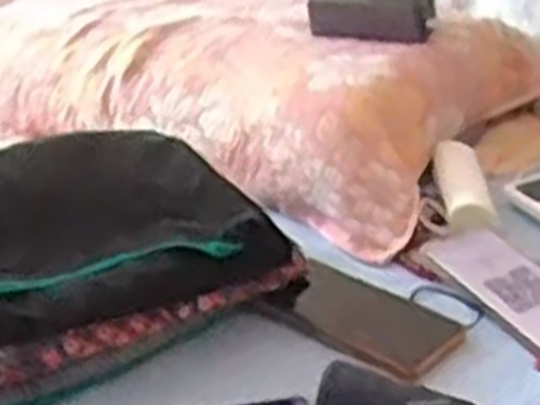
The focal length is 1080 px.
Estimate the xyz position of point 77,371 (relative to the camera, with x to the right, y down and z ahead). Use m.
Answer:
(-0.135, 0.119, 0.775)

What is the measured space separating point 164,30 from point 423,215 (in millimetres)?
391

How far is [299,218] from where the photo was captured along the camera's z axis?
3.289ft

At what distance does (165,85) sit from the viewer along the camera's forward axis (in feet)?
3.653

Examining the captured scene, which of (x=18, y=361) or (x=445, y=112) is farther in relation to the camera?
(x=445, y=112)

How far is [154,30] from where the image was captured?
119.5 centimetres

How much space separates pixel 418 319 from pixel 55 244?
286mm

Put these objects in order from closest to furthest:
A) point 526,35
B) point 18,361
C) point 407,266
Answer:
point 18,361 < point 407,266 < point 526,35

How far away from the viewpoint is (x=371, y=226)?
3.151 feet

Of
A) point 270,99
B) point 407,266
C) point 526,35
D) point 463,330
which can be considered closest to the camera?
point 463,330

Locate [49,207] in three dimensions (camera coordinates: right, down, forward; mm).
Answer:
(-168, 4, 842)

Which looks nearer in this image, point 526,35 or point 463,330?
point 463,330

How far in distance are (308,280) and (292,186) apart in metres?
0.136

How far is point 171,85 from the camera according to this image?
111.1 centimetres

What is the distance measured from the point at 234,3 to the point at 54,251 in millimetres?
515

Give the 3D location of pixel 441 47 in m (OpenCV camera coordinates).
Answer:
(0.177, -0.160, 1.110)

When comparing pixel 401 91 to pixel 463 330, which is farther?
pixel 401 91

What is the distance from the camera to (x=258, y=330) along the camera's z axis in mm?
851

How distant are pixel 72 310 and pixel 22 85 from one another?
53.6 centimetres

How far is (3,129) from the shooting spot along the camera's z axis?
1.236m

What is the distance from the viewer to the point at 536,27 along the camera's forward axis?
1.203m

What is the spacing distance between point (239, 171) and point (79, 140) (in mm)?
207

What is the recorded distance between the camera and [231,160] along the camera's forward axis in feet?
3.434
